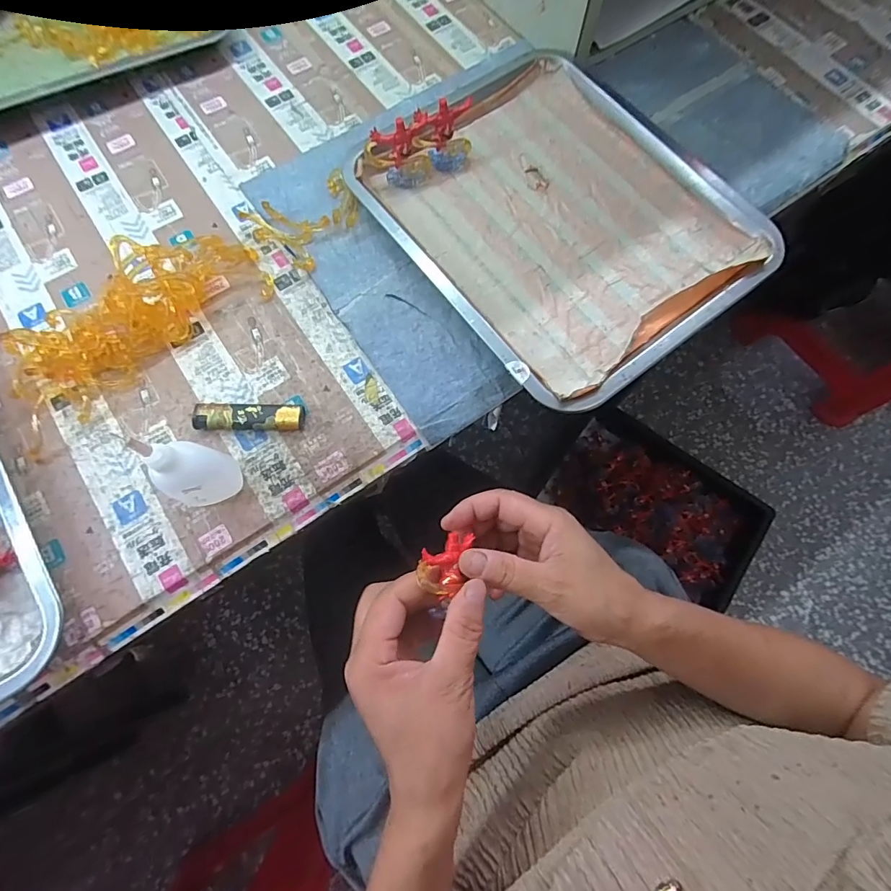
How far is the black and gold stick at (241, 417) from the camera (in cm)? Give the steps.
Opposite edges: (191, 416), (305, 418)
Real span ≈ 8.4 cm
Span in the image = √((305 − 191)² + (418 − 416)²) = 114 px
Focal length ≈ 460 px
Depth = focal length × real span ÷ span in the image = 460 × 8.4 ÷ 114 = 33.9 cm
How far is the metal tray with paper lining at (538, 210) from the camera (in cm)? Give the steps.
Opposite edges: (456, 84), (680, 344)
Real span ≈ 29.4 cm
Span in the image = √((680 − 456)² + (344 − 84)²) = 343 px
Depth = focal length × real span ÷ span in the image = 460 × 29.4 ÷ 343 = 39.4 cm
